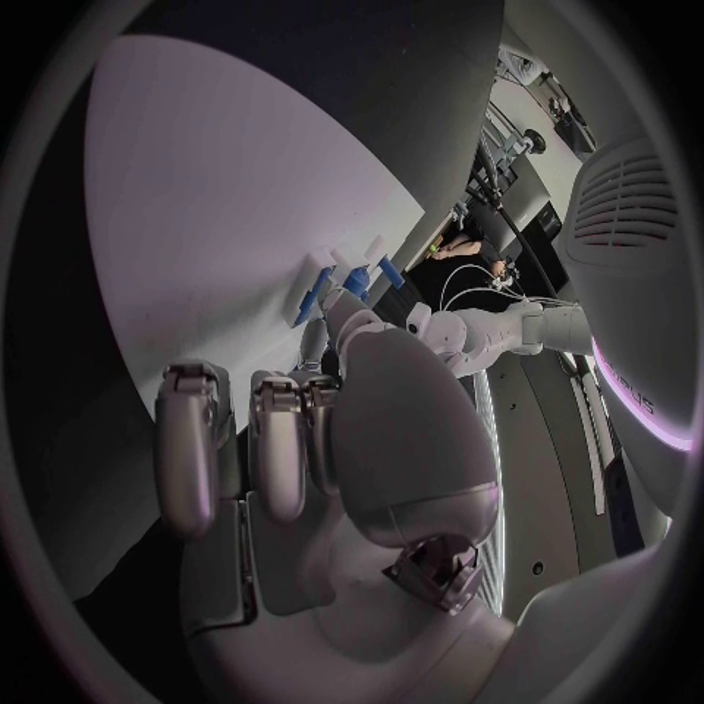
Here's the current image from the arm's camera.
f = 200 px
Prompt: What's the distance to pixel (236,213) from the camera position? Reply in plain English.
Response: From where the picture was taken, pixel (236,213) is about 0.06 meters away.

Prompt: What's the depth of pixel (311,248) in this frame? Reply in plain English.
Response: Pixel (311,248) sits 0.12 meters from the camera.

Prompt: In three-dimensional space, how far apart are pixel (311,248) and pixel (484,210)? Reply in plain English.
Response: The actual distance between pixel (311,248) and pixel (484,210) is close to 1.52 meters.

